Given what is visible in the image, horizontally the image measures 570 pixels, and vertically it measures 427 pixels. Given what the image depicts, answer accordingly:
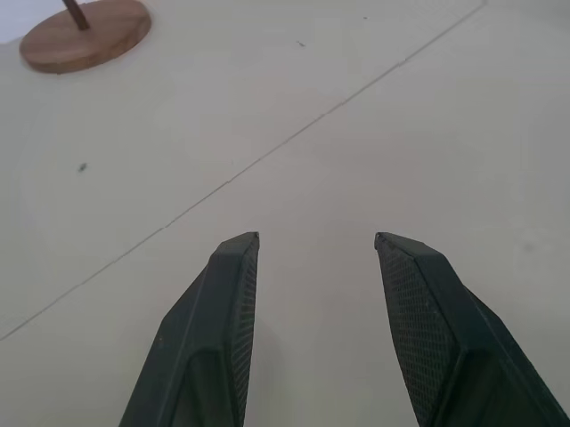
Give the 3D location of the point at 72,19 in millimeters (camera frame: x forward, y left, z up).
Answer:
(391, 240, 222)

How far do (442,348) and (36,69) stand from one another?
0.455 metres

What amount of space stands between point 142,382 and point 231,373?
0.015 metres

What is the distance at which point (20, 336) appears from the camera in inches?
7.32

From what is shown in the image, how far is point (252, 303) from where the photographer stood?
81 millimetres

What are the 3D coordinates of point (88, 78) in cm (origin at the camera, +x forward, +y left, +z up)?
(34.9, 19.8, 13.8)

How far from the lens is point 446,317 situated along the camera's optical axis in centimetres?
6.2

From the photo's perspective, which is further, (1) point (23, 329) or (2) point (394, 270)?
(1) point (23, 329)

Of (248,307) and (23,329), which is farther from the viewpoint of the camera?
(23,329)

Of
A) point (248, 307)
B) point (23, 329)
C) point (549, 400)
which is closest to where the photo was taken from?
point (549, 400)

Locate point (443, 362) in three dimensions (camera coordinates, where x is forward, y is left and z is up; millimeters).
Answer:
(62, -28, -26)

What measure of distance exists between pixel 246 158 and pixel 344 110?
8.4cm

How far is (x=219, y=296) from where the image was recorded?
6.7cm

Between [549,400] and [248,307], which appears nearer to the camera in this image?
[549,400]

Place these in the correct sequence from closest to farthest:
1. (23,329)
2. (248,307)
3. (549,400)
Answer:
(549,400), (248,307), (23,329)

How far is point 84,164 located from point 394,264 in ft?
0.837

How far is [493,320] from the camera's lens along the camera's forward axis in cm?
6.2

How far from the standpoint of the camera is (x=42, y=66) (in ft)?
1.147

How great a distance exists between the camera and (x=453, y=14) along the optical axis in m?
0.328

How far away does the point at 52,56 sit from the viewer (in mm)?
351

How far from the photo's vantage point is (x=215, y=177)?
23.7cm

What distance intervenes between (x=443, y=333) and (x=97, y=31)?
1.443 feet

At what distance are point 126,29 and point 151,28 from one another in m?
0.040
